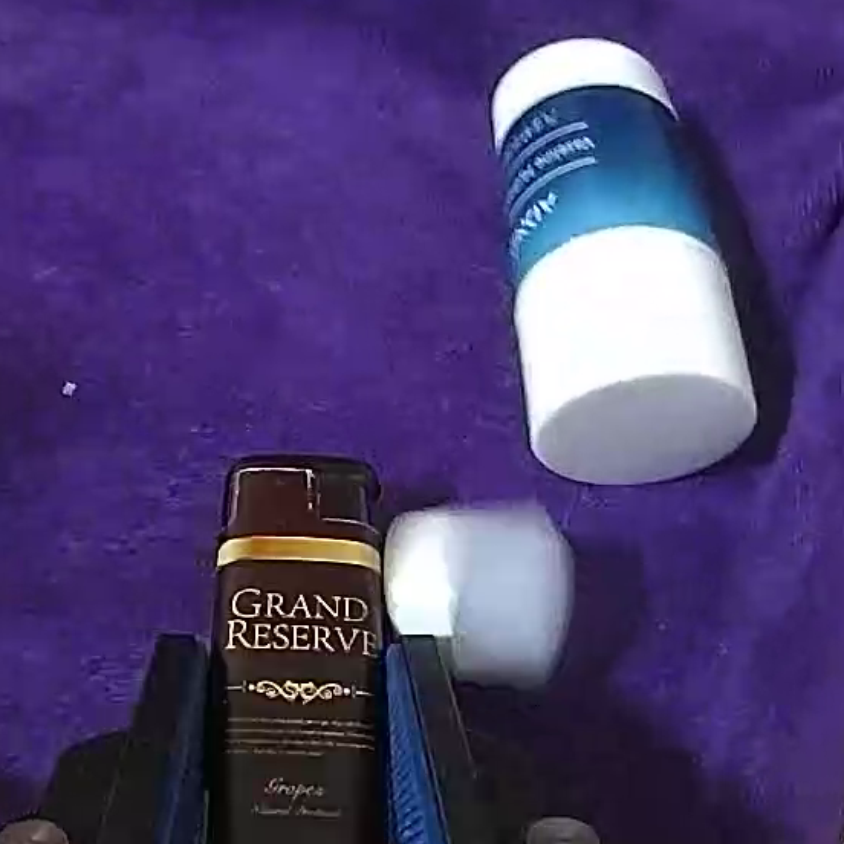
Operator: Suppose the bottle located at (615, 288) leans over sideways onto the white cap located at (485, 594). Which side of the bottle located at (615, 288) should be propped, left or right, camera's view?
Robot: left
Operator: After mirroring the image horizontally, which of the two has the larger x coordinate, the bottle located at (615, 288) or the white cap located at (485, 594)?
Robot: the white cap
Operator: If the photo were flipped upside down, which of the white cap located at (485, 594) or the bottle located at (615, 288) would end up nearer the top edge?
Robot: the white cap
